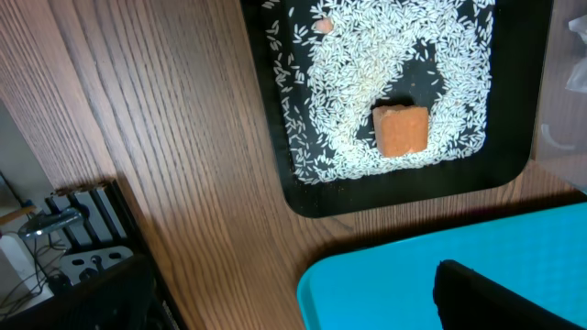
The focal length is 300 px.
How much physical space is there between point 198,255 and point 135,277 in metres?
0.23

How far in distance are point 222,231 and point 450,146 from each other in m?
0.22

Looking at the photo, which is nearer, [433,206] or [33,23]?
[33,23]

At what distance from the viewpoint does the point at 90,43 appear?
0.711 feet

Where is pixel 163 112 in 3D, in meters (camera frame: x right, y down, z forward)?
(-0.105, -0.043, 0.238)

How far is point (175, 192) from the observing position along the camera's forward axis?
26.8 cm

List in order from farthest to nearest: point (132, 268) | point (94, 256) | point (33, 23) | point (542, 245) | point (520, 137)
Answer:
point (542, 245)
point (94, 256)
point (520, 137)
point (33, 23)
point (132, 268)

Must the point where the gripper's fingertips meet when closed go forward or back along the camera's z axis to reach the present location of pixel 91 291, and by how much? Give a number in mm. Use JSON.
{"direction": "back", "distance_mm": 27}

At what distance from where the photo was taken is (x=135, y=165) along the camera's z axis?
0.26m

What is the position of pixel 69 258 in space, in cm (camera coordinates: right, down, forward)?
(-20.4, 8.4, 26.7)

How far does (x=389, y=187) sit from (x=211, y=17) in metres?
0.20

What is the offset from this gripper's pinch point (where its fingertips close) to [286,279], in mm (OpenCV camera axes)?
(-8, 86, 219)

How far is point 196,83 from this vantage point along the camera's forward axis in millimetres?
230

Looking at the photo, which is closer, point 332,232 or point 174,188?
point 174,188

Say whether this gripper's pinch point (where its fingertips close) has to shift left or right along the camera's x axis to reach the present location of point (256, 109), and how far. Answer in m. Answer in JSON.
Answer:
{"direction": "left", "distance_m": 0.030}

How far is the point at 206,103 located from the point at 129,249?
0.489 feet

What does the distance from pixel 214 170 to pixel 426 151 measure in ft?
0.60

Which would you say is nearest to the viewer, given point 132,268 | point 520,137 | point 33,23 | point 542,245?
point 132,268

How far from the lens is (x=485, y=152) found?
25.8 cm

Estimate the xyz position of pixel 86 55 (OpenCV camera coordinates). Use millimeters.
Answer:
(-155, -83, 220)

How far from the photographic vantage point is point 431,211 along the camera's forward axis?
28.5 cm

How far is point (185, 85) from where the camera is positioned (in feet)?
0.76

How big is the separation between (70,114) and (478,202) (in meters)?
0.37

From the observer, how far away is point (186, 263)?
11.84 inches

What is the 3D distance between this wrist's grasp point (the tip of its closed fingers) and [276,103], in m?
0.16

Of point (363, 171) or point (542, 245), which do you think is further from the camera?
point (542, 245)

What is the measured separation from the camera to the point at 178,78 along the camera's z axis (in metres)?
0.23
